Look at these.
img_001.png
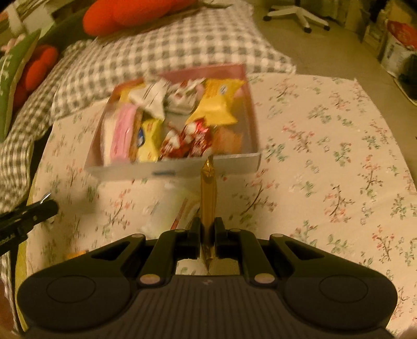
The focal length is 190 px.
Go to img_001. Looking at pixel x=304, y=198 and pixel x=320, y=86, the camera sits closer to pixel x=304, y=198.
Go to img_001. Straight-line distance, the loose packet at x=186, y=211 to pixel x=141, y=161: ninety-six millimetres.
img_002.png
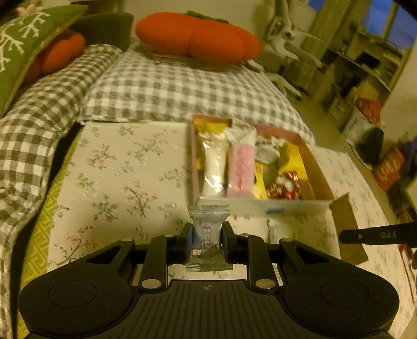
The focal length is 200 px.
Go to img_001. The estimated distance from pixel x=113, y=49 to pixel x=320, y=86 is four hundred eighty-eight millimetres.
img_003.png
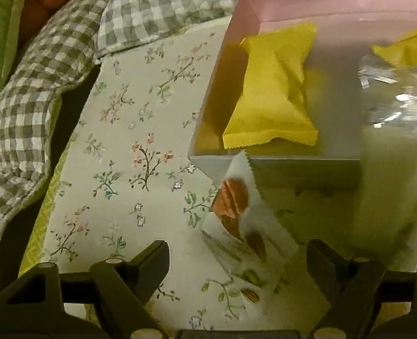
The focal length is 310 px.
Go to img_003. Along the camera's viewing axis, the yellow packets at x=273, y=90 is two hundred eight millimetres out.
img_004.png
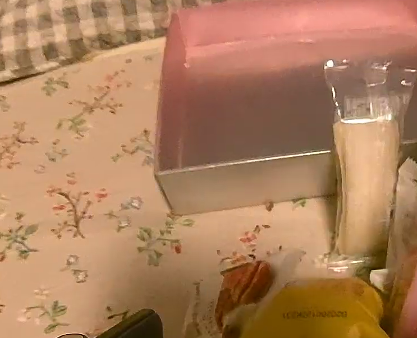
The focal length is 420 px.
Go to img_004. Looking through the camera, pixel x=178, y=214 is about two hundred eighty-three millimetres away.
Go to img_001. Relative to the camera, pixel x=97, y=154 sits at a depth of two hundred eighty-two millimetres.
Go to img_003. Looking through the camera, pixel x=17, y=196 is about three hundred twenty-six millimetres away.
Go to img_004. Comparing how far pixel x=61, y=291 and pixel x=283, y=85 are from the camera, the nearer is pixel x=61, y=291.
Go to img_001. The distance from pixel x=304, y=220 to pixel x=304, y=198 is thirty-one millimetres.
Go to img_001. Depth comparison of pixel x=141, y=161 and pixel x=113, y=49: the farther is pixel x=113, y=49.
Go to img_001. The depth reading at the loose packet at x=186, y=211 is two hundred thirty-eight millimetres.
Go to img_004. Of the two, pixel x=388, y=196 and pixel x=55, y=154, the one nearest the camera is pixel x=388, y=196.
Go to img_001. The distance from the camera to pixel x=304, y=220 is two hundred twenty millimetres.
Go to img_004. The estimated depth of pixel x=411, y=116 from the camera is three hundred four millimetres.
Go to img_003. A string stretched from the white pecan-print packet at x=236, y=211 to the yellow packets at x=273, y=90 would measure ninety-two millimetres.
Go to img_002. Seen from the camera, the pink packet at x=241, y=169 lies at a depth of two hundred seventy-four millimetres.
